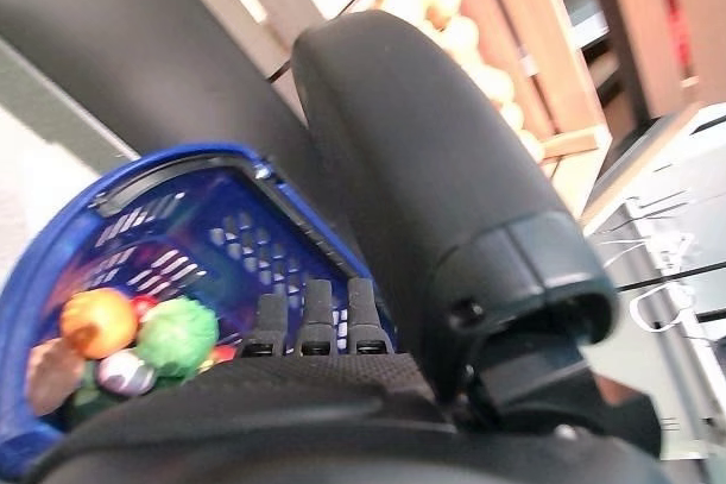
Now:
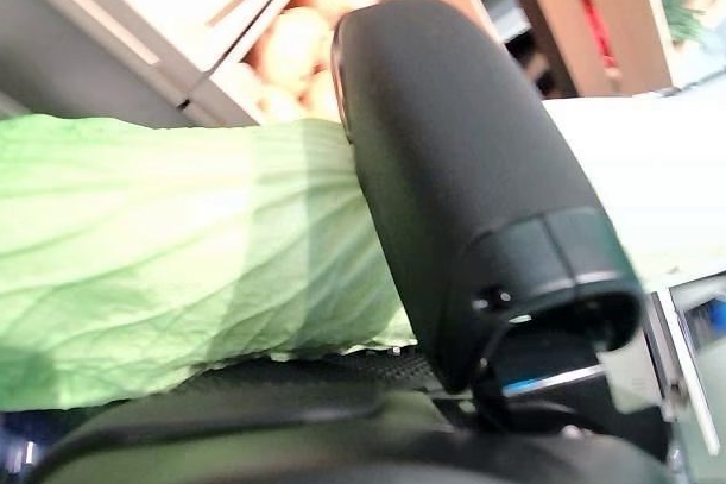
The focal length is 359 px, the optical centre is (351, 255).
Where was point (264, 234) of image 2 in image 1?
out of view
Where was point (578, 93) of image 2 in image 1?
[649, 102]
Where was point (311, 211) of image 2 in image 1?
out of view
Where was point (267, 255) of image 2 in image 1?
out of view
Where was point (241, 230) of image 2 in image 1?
out of view
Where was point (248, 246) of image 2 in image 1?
out of view
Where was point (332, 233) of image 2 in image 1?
out of view
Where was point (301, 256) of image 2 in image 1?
out of view
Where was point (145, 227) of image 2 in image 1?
out of view
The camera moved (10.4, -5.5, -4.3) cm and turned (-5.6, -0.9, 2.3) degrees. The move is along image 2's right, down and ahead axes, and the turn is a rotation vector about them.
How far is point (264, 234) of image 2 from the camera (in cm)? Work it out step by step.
In image 1: out of view, so can't triangulate
Depth ≈ 9.1 cm
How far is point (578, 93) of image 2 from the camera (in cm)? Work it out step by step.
In image 1: (649, 102)
Lens distortion: small
With the camera's turn undone = (649, 102) rotated by (5.6, 0.9, -2.3) degrees = (667, 43)
Parallax in x = 667 - 578 = 89 px
Pixels from centre = 667 - 351 = 316 px
Depth = (focal length * move right - pixels from centre * move ahead) / parallax = (359 * 10.4 - 316 * (-4.3)) / 89 = (3733.6 - (-1358.8)) / 89 = 5092.4 / 89 = 57.2 cm
